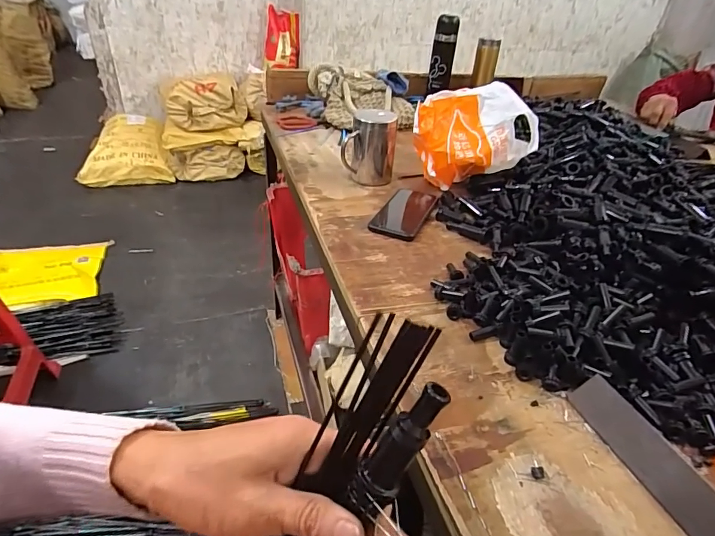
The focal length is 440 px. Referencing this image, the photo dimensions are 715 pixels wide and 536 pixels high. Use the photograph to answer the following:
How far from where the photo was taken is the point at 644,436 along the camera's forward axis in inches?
14.71

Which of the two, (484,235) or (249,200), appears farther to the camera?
(249,200)

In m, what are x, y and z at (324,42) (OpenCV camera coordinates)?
(-0.175, -1.200, 2.331)

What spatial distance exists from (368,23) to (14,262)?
2.028 meters

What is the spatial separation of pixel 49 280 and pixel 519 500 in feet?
5.818

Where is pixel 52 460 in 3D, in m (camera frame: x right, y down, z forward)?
(-0.173, 0.109, 0.248)

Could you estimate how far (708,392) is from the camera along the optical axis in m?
0.420

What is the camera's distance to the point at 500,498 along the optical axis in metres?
0.344

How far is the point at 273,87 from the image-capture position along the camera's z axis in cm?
114.2

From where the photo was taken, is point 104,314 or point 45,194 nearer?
point 104,314

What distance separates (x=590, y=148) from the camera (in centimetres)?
81.9

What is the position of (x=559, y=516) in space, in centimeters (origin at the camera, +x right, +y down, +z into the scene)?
(15.6, 19.1, 33.7)

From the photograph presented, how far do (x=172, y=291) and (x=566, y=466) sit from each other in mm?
1508

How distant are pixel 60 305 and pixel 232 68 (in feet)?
5.379

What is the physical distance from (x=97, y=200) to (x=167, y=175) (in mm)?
344

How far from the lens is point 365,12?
7.914 feet

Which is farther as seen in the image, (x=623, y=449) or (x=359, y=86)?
(x=359, y=86)

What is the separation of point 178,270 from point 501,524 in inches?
63.23

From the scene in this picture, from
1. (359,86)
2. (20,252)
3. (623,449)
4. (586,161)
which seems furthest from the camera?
(20,252)

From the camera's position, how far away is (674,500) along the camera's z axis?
34.1cm

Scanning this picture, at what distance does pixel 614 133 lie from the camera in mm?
884

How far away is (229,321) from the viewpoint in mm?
1544

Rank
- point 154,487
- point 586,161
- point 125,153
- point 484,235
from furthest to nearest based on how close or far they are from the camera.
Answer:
point 125,153
point 586,161
point 484,235
point 154,487
